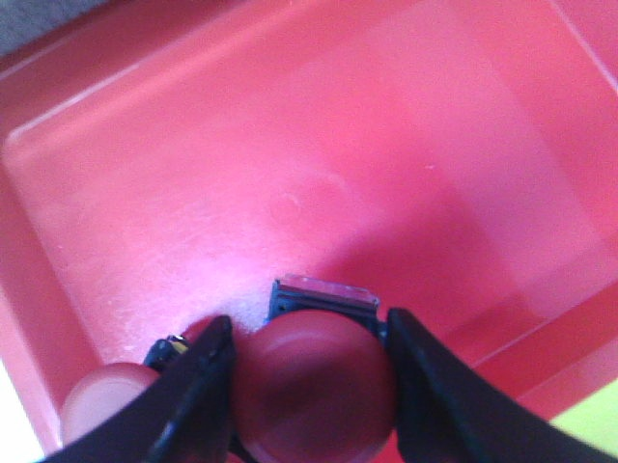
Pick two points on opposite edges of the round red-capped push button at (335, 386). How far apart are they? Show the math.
Physical size ~ 3.3 cm
Edge pixels: (233, 386), (394, 386)
Apparent size = 394 - 233 = 161 px
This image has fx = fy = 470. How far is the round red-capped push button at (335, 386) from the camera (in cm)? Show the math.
Distance from the camera = focal length * physical size / apparent size = 470 * 3.3 / 161 = 9.6 cm
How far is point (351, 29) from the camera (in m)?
0.249
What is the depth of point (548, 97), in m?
0.238
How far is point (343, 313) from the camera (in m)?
0.114
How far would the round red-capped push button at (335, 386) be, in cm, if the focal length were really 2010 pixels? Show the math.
Distance from the camera = focal length * physical size / apparent size = 2010 * 3.3 / 161 = 41.2 cm
